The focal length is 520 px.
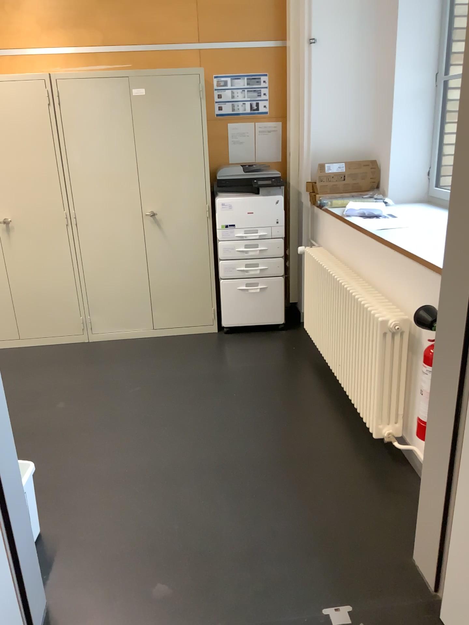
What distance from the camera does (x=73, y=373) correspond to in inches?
136

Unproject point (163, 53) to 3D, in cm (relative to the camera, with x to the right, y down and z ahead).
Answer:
(-52, -188, 387)

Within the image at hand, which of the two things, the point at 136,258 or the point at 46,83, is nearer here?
the point at 46,83

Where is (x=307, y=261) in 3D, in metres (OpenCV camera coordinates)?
(0.48, -0.29, 3.37)

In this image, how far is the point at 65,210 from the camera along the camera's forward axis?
3680mm

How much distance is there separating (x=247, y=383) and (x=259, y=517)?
120 centimetres

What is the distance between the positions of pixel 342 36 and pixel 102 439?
10.1ft

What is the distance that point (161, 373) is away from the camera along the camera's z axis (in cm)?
342

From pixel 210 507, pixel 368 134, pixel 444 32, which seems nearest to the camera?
pixel 210 507

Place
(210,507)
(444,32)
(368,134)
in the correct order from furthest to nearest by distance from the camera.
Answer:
(368,134), (444,32), (210,507)

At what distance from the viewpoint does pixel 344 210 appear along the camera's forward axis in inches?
130

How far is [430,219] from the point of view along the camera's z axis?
289 centimetres

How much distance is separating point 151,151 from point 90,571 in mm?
2670

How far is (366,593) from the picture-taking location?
1.74 m

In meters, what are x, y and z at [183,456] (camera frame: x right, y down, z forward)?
(-0.24, 0.74, 2.53)

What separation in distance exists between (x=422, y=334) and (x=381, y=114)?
2.32 m

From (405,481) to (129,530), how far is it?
1201mm

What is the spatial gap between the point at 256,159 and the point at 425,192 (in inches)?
52.6

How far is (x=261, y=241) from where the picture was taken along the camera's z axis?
383 centimetres

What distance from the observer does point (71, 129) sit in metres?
3.51

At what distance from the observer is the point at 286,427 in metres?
2.75

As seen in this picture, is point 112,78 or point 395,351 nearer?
point 395,351

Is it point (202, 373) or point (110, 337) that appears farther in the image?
point (110, 337)
